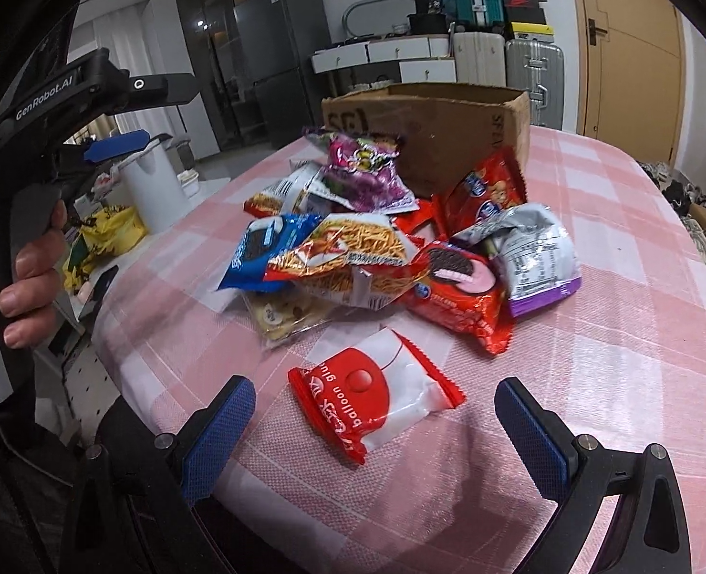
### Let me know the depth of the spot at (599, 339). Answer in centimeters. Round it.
14 cm.

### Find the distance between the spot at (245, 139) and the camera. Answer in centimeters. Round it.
283 cm.

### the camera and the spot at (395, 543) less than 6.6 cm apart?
Nope.

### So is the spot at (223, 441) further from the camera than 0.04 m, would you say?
Yep.

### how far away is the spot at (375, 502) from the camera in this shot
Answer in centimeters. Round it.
11 cm.

